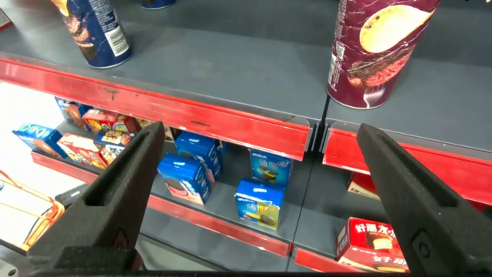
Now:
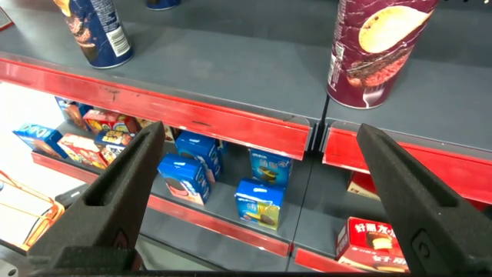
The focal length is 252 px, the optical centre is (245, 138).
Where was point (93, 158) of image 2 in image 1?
[92, 158]
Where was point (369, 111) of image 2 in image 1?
[369, 111]
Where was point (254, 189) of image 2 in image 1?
[253, 189]
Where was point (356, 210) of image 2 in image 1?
[356, 210]
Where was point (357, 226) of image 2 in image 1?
[357, 226]
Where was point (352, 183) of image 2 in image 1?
[352, 183]
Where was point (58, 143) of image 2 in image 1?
[58, 143]
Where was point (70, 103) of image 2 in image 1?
[69, 103]
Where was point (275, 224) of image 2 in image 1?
[275, 224]
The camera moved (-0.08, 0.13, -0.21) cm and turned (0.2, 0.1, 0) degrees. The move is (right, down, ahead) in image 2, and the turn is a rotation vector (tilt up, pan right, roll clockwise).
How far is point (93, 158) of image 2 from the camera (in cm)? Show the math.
In image 1: (92, 158)
Lens distortion: small
Without the rotation = (92, 158) rotated by (-0.2, -0.1, 0) degrees = (91, 159)
Shift in x = 91 − 93 = -2 px, too small to triangulate
Depth by eye ≈ 68.4 cm
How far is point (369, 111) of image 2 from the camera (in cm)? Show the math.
In image 1: (369, 111)
Lens distortion: small
Without the rotation = (369, 111) rotated by (-0.2, -0.1, 0) degrees = (368, 112)
Shift in x = 368 − 369 = -1 px, too small to triangulate
Depth by eye ≈ 25.9 cm
